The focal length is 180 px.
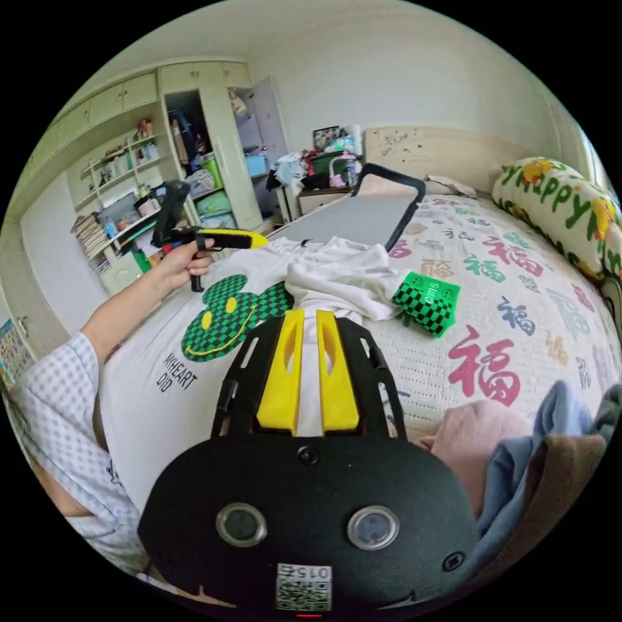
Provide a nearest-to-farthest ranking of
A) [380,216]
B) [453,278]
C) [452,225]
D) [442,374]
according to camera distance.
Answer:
[442,374]
[453,278]
[452,225]
[380,216]

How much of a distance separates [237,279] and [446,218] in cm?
79.6

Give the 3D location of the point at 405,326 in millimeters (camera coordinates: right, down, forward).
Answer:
(132, 18, 231)

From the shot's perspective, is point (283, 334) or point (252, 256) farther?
point (252, 256)

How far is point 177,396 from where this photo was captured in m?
0.206

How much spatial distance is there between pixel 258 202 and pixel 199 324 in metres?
2.678

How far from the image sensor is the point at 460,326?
0.655 ft

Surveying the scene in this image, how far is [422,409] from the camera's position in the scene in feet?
0.479

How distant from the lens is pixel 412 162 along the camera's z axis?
3.674 ft

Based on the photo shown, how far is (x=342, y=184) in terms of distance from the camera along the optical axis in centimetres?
143.6

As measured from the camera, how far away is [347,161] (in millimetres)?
1268

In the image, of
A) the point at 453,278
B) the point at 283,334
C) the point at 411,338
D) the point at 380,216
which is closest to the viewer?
the point at 283,334

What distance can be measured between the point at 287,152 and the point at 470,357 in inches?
107.35

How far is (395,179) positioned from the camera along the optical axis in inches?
38.60

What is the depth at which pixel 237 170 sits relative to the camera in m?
1.725

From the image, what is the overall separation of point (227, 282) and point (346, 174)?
1.580m

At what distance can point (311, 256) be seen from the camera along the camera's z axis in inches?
17.33

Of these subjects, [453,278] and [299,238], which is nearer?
[453,278]

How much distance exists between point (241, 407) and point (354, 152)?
6.724 ft

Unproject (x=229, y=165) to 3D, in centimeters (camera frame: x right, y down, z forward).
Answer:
(-97.4, -176.2, 161.6)

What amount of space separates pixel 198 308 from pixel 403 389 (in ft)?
1.407

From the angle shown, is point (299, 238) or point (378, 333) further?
point (299, 238)

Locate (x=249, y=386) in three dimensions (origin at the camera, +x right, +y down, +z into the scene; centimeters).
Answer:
(-2.5, 3.0, 6.9)
